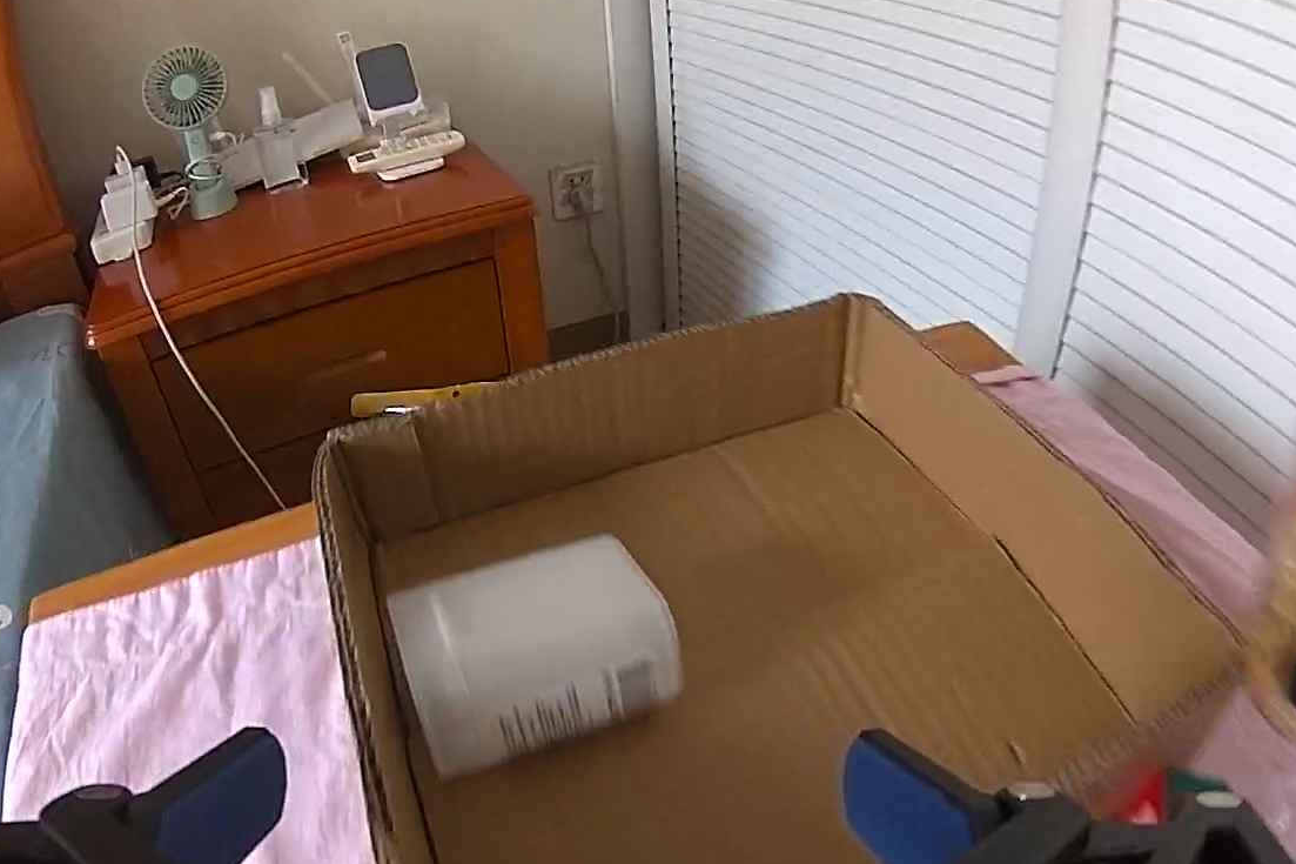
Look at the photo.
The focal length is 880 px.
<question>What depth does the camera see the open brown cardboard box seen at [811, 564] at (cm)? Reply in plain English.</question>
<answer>The open brown cardboard box seen at [811, 564] lies at roughly 33.6 centimetres from the camera.</answer>
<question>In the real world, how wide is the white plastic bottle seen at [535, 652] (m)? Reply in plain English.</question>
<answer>The true width of the white plastic bottle seen at [535, 652] is 0.086 metres.</answer>
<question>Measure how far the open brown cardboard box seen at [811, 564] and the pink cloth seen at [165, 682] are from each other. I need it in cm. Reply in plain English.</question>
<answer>distance from the open brown cardboard box seen at [811, 564] to the pink cloth seen at [165, 682] is roughly 27.0 centimetres</answer>
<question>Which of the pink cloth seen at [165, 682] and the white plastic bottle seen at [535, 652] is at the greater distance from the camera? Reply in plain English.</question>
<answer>From the camera's viewpoint, the farther of the pink cloth seen at [165, 682] and the white plastic bottle seen at [535, 652] is the pink cloth.</answer>
